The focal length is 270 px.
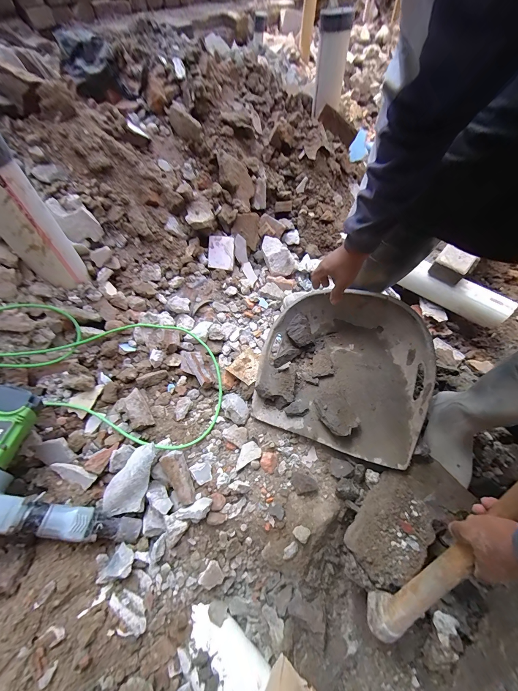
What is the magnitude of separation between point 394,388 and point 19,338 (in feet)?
2.969

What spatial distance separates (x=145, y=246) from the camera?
83.1cm

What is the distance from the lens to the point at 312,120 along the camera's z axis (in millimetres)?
1119

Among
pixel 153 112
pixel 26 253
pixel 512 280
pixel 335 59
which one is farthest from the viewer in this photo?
pixel 512 280

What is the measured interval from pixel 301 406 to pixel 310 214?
2.757ft

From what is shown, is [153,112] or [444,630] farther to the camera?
[153,112]

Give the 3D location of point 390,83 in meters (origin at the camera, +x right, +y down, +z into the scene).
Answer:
(0.150, -0.299, 0.305)

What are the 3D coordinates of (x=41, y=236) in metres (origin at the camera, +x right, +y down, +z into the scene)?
(-0.490, -0.245, 0.602)

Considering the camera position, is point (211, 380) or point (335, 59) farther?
point (335, 59)

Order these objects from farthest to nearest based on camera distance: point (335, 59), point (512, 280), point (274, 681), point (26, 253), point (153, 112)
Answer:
point (512, 280)
point (335, 59)
point (153, 112)
point (26, 253)
point (274, 681)

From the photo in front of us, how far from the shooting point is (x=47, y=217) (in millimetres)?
623

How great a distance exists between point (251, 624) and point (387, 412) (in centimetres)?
53.6

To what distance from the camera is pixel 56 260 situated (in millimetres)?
654

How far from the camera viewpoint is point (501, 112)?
36.4cm

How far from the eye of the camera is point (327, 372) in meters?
0.725

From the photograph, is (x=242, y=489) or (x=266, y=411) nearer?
(x=242, y=489)

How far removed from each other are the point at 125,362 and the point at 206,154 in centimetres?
78.3

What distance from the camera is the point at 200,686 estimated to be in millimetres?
472

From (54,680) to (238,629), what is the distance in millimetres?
307

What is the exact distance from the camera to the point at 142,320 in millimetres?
761

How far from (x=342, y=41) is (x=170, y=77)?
0.670m

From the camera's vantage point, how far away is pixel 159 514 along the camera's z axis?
564 mm

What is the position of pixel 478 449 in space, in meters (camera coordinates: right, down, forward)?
(0.534, 0.253, 0.653)
